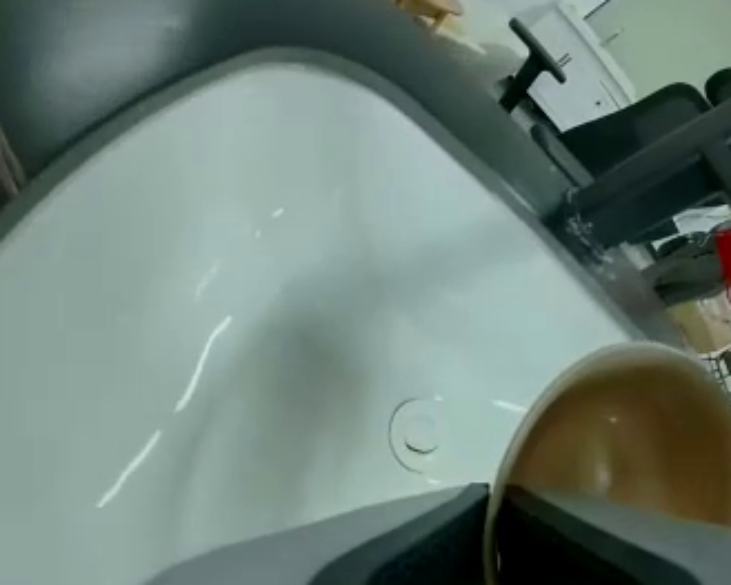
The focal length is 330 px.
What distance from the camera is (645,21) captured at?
167.7cm

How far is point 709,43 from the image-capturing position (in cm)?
145.6

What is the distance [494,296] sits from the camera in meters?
0.197

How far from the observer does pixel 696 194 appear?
0.455ft

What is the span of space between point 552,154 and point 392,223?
0.425 m

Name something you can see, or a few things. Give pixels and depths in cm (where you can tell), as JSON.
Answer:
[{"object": "bowl", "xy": [638, 441], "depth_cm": 10.3}, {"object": "drain", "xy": [418, 425]}]

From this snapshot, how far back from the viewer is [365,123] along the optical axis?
0.176m

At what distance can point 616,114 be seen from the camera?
77.4 centimetres

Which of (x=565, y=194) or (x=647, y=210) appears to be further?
(x=565, y=194)

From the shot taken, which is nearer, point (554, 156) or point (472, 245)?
point (472, 245)

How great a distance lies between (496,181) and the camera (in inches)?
7.41

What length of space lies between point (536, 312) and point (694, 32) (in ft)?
11.482

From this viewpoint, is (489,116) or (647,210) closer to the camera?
(647,210)

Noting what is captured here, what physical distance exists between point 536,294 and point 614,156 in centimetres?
85.9

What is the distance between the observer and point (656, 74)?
1899 mm

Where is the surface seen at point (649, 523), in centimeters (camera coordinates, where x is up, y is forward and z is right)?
(-5.5, 4.8, 6.1)

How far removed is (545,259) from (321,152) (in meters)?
0.153

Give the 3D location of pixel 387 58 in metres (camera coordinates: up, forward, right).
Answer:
(0.136, 0.182, 0.004)
